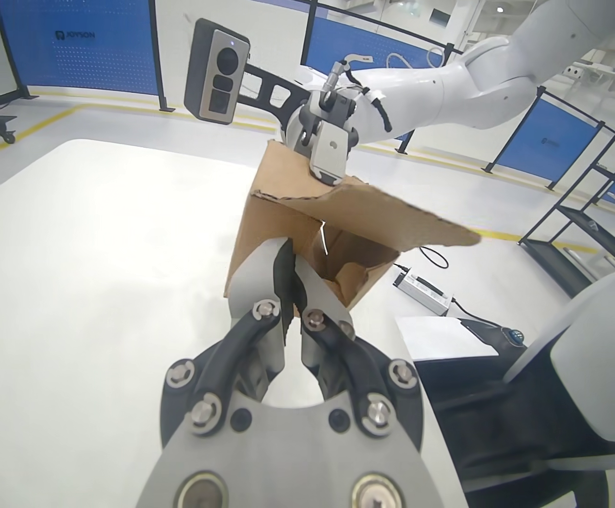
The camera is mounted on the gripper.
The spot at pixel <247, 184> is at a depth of 18.2 inches.
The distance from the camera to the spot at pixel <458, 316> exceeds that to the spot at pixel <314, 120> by 38.5 inches.
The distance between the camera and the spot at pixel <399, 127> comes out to 11.9 inches.
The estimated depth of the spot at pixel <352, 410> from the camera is 2.3 inches.
